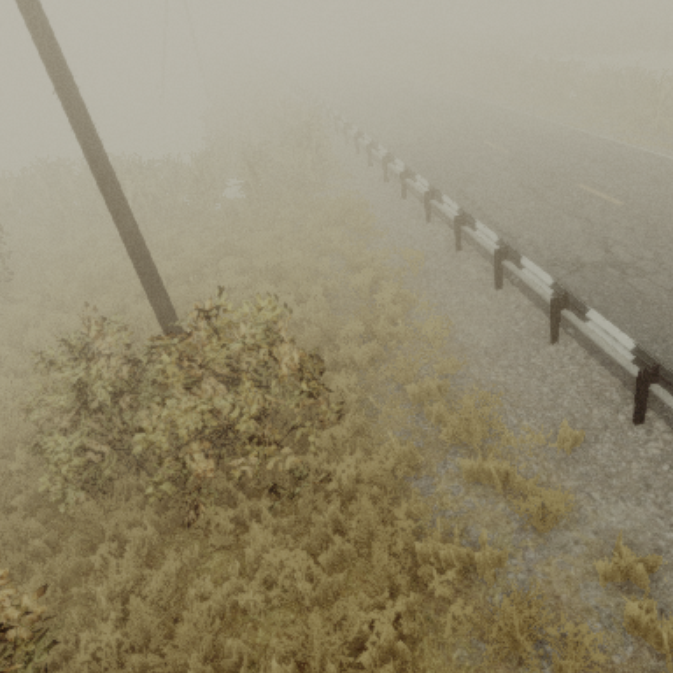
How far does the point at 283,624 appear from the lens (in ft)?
20.8

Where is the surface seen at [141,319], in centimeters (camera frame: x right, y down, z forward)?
(-396, -43, 1165)

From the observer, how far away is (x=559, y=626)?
5678mm

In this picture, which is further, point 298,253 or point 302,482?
point 298,253

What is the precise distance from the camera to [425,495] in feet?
23.8

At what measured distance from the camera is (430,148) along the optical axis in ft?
64.2

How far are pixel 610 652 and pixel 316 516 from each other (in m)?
3.15

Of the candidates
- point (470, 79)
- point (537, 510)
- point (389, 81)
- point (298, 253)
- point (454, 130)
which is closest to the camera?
point (537, 510)

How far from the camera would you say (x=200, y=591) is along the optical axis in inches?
264

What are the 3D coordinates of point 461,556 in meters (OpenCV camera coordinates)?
(1.34, 2.25, 6.31)

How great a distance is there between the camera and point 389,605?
19.8 feet

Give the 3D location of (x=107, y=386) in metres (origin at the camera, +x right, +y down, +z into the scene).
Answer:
(-2.74, 0.54, 7.02)

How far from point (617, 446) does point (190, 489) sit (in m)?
5.42

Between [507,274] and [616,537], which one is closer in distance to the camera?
[616,537]

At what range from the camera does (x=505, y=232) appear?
12683mm

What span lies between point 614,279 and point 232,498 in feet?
25.0

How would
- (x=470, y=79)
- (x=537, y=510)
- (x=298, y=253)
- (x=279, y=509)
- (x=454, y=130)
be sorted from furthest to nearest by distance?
(x=470, y=79)
(x=454, y=130)
(x=298, y=253)
(x=279, y=509)
(x=537, y=510)

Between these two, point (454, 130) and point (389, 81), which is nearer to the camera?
point (454, 130)

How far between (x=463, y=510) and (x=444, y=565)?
2.58ft

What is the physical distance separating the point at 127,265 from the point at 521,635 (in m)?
12.0

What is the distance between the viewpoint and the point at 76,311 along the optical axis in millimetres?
12537

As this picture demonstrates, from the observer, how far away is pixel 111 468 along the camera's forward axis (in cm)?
778
